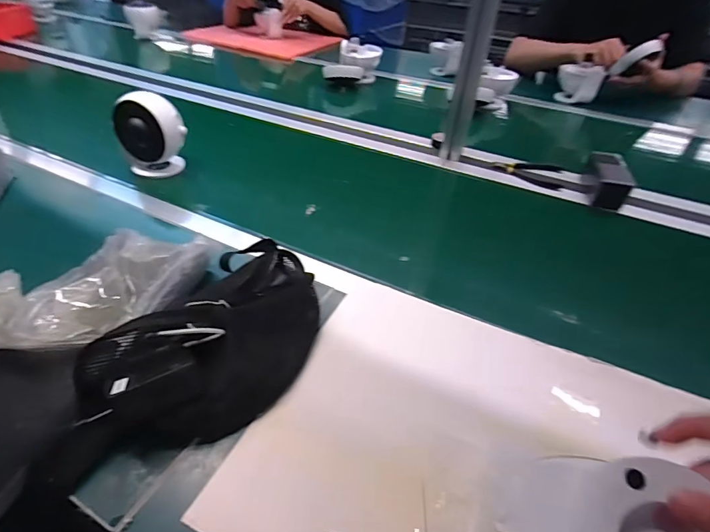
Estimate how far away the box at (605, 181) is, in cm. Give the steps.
Opposite edges: (608, 152), (608, 212)
Actual size ≈ 11.2 cm
Apparent size = 212 − 152 = 60 px
Focal length ≈ 400 px
Depth = focal length × actual size / apparent size = 400 × 11.2 / 60 = 74.7 cm
